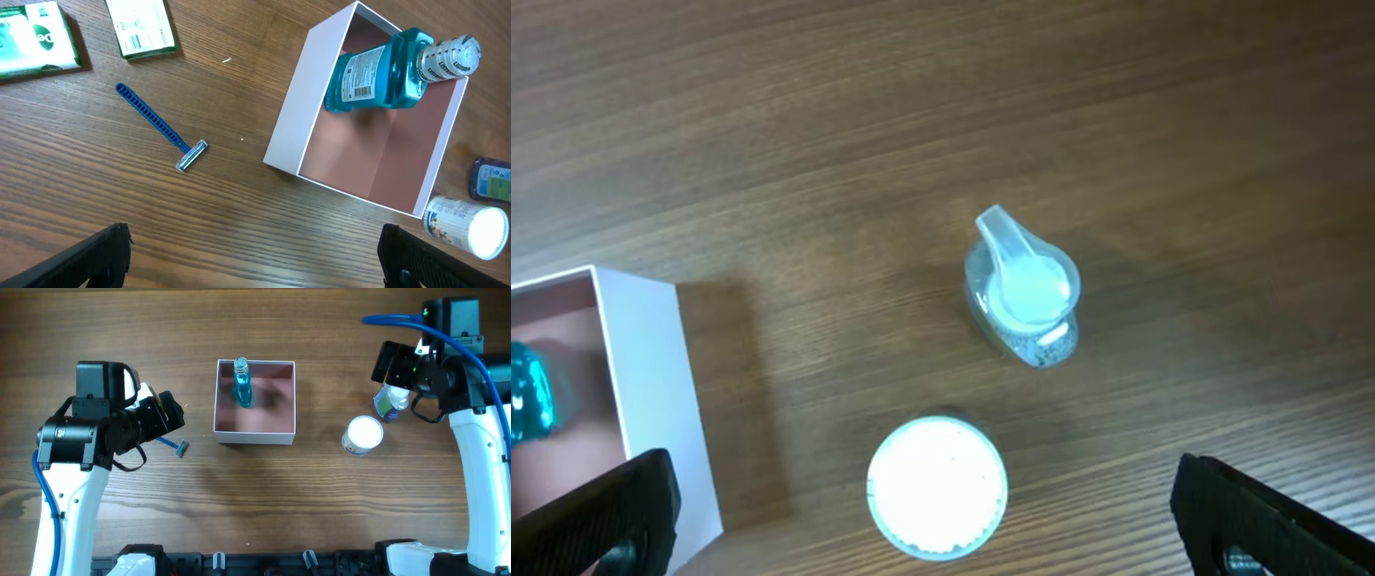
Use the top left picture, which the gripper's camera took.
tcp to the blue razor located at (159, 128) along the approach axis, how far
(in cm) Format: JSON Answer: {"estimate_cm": 19.9}
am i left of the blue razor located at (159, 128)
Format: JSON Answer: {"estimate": false}
